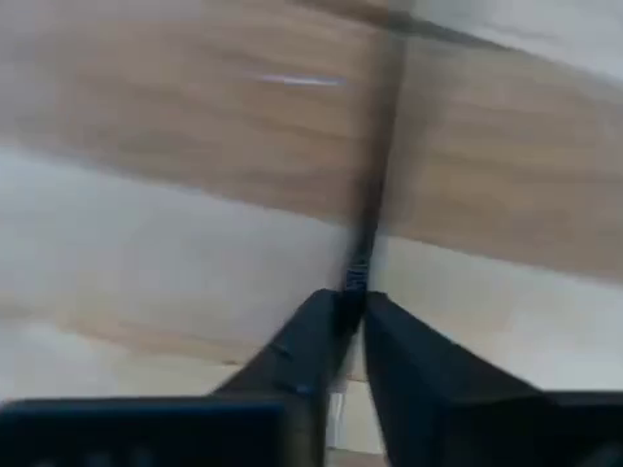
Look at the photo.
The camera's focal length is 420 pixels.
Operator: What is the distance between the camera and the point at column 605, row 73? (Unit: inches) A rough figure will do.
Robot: 3 inches
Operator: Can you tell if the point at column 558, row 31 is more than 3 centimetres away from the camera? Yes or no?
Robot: yes
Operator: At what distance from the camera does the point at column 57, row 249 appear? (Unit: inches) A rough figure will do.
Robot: 3 inches
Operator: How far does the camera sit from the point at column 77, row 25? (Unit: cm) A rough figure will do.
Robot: 6 centimetres
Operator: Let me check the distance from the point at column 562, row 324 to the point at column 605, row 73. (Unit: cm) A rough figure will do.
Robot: 5 centimetres
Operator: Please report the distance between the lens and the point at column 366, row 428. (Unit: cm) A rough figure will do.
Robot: 12 centimetres
